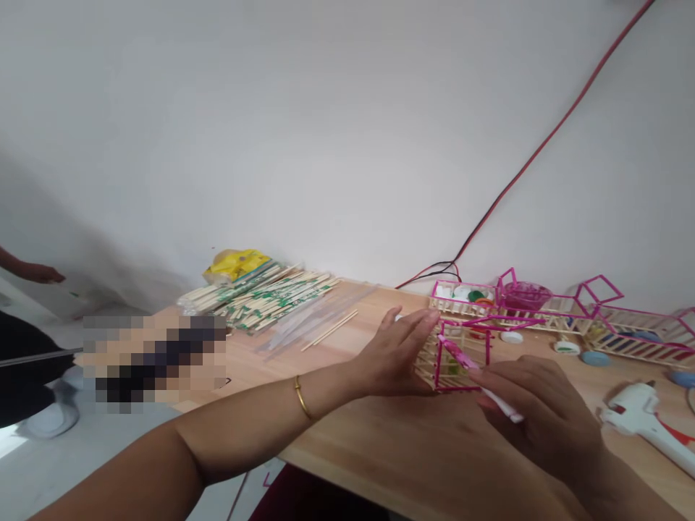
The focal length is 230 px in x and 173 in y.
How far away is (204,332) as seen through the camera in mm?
415

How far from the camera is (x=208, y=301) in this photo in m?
0.462

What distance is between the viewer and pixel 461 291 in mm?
444

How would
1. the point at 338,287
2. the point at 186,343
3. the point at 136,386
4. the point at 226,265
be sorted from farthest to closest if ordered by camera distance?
the point at 338,287 > the point at 226,265 > the point at 186,343 > the point at 136,386

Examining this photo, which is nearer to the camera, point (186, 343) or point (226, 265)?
point (186, 343)

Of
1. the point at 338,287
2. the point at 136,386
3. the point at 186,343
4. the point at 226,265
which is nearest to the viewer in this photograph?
the point at 136,386

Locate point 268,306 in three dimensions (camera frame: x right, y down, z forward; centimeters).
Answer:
(-15.7, 12.4, 47.0)

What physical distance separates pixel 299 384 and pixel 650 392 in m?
0.477

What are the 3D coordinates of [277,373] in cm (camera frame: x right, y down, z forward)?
(-10.4, 22.7, 35.3)

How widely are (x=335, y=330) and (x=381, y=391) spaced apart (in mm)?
170

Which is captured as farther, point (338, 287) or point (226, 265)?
point (338, 287)

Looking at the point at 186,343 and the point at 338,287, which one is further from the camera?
the point at 338,287

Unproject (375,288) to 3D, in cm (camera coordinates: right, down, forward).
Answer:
(6.8, 8.9, 53.4)

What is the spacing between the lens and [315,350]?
39.0cm

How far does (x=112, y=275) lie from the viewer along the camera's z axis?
1477mm

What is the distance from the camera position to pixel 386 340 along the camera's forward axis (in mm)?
297

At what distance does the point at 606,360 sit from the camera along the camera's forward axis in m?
0.351

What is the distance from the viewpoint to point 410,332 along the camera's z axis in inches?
11.24

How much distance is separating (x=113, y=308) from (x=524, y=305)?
2.070 m

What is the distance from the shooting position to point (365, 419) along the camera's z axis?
0.311m

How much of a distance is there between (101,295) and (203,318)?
63.19 inches

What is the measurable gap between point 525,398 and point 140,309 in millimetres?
1982

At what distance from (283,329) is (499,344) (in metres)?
0.390
